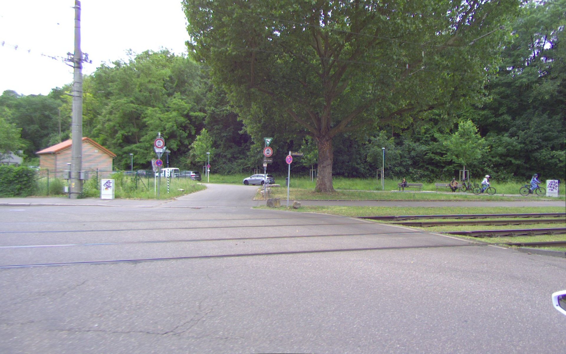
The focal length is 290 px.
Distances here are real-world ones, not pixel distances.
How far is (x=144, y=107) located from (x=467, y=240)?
58.2 meters

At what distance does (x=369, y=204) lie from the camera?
48.8 feet

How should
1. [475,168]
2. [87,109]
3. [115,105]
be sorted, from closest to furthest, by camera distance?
[475,168]
[115,105]
[87,109]

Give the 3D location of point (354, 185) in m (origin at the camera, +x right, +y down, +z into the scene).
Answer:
(7.08, 0.62, 29.63)

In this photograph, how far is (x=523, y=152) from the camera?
109 feet

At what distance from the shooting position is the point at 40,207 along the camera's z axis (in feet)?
37.4

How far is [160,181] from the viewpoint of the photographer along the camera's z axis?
23.9m

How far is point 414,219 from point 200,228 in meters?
7.50

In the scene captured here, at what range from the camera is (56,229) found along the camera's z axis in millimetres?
7186

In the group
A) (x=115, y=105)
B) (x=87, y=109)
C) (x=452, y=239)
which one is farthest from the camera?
(x=87, y=109)

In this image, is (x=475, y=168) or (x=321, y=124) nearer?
(x=321, y=124)

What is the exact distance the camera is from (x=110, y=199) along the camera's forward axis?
15.6m

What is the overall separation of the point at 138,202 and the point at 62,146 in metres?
23.1

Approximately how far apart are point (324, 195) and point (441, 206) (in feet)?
22.2

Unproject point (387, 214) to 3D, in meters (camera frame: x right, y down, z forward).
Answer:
(4.20, 1.40, 11.91)

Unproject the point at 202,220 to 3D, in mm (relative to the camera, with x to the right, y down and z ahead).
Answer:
(-2558, 1236, 9034)

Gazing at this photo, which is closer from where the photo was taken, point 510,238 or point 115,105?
point 510,238

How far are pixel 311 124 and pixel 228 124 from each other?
36284 mm

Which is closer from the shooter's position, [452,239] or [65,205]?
[452,239]

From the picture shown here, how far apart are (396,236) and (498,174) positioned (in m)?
34.7

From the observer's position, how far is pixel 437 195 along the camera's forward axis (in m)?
19.3

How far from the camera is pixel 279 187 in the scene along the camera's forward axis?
25.8 m

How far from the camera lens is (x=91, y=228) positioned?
7.30 m
